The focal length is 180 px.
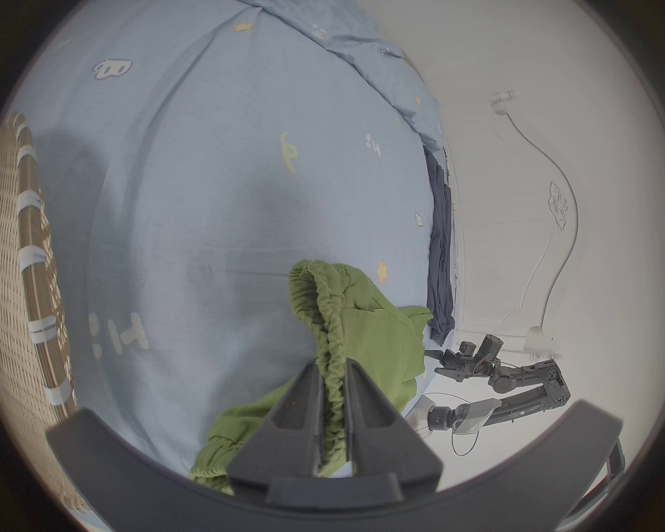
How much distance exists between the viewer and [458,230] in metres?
0.806

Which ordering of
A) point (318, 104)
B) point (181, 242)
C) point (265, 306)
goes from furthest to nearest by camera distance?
1. point (318, 104)
2. point (265, 306)
3. point (181, 242)

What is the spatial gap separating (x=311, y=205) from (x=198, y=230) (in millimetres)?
120

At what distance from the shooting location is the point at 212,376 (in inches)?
4.79

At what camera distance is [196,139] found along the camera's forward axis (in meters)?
0.112

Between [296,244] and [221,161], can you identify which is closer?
[221,161]

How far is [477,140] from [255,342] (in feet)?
4.163

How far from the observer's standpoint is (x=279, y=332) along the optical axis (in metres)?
0.170

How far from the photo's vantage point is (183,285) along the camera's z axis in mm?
112

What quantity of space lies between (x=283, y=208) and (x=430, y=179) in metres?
0.596

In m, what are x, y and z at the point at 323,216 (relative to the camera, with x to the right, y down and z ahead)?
(-0.010, -0.060, 0.211)

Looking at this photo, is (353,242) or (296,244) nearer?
(296,244)

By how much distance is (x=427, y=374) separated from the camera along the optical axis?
0.519 m

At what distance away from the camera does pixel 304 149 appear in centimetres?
19.2

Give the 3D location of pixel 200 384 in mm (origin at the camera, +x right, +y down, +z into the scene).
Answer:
(-111, 99, 113)

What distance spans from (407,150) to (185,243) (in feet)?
1.747

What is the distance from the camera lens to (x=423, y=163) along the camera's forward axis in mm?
501

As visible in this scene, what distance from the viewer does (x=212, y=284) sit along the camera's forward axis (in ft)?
0.421

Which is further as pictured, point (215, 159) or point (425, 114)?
point (425, 114)

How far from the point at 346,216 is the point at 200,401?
262mm

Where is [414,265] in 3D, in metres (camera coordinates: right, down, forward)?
(0.194, -0.004, 0.401)

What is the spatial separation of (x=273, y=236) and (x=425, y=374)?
621 mm

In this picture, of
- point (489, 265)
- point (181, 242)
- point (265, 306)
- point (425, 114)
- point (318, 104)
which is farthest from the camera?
point (489, 265)
